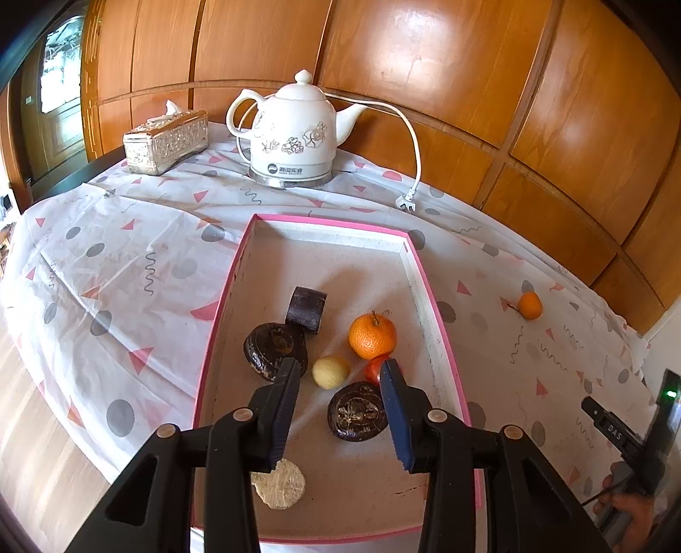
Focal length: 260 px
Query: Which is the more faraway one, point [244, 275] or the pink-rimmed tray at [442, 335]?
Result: Point [244, 275]
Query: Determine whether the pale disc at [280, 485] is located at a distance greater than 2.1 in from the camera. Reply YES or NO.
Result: YES
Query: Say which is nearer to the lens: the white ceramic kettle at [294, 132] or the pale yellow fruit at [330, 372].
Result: The pale yellow fruit
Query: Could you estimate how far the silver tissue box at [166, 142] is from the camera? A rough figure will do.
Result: 14 in
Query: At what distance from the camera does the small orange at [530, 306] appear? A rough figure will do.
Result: 12 in
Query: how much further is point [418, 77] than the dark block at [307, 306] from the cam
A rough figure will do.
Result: 5 in
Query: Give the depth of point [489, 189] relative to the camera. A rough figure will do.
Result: 16 in
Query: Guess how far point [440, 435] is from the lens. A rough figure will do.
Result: 3 in
